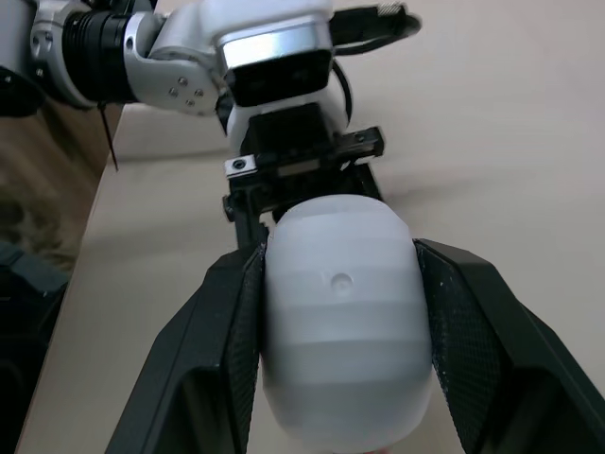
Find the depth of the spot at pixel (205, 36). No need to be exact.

15 centimetres

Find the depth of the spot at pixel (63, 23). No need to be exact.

22 centimetres

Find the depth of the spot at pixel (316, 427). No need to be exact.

8 centimetres

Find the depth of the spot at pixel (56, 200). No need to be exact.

79 centimetres

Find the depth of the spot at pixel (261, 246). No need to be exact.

10 centimetres

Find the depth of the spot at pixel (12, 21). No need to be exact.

22 centimetres

